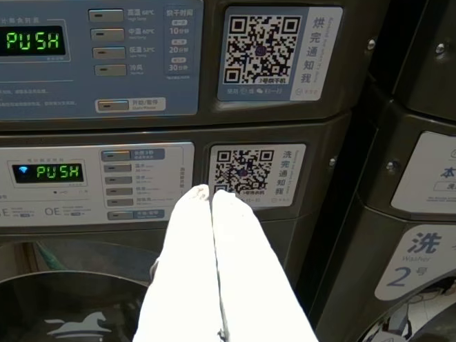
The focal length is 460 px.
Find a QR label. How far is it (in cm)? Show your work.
Pixel: (261, 35)
Opposite edges: (225, 49), (295, 49)
Size in the image = 295 − 225 = 70 px
Actual size ≈ 6.4 cm
Depth = focal length × actual size ÷ size in the image = 460 × 6.4 ÷ 70 = 42.1 cm
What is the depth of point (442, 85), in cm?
45.0
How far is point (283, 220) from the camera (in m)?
0.562
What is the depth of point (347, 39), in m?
0.405
